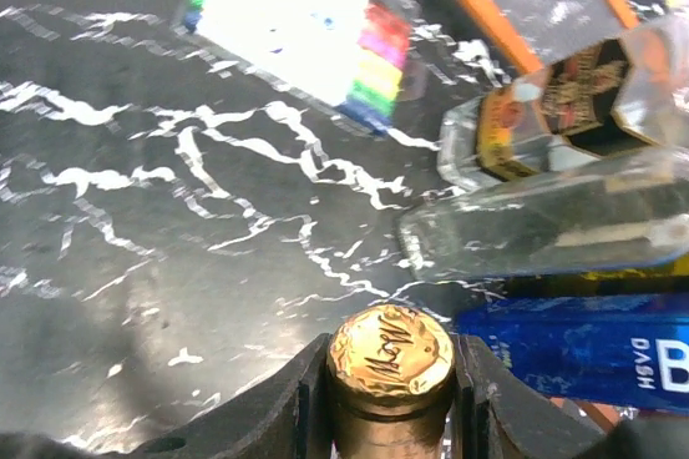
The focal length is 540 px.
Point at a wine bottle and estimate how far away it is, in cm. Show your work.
Pixel: (621, 213)
Opposite edges: (613, 157), (639, 265)
Apparent size = √((639 - 613)² + (265 - 157)²) = 111 px
Actual size ≈ 5.8 cm
Distance from the camera = focal length · actual size / apparent size = 540 · 5.8 / 111 = 28.2 cm
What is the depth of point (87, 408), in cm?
26.5
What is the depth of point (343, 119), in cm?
36.5
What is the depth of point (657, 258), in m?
0.26
